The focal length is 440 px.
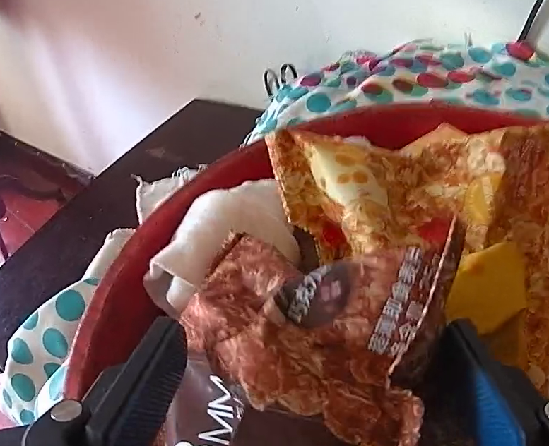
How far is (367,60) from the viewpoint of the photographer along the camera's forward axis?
44.6 cm

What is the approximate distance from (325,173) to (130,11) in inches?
25.73

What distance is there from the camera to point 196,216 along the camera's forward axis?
0.197 meters

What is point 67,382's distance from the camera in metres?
0.149

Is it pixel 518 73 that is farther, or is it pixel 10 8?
pixel 10 8

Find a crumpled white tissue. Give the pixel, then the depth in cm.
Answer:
[215, 226], 19.1 cm

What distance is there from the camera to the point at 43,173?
1385 millimetres

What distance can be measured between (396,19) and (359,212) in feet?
1.182

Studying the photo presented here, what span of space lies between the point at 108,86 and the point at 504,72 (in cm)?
77.4

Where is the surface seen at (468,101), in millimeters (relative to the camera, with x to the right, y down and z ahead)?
(154, -97, 314)

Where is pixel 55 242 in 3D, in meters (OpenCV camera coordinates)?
(-0.271, 0.026, 0.489)

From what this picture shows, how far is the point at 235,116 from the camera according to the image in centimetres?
62.7

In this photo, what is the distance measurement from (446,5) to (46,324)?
18.41 inches

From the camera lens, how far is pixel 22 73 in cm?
108.1

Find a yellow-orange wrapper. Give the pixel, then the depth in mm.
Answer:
[427,176], 170 mm

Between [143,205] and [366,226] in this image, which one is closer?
[366,226]

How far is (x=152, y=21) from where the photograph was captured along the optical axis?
0.639 metres

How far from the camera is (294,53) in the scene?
532 millimetres

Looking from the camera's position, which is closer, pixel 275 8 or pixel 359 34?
pixel 359 34

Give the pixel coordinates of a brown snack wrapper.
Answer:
(291, 394)
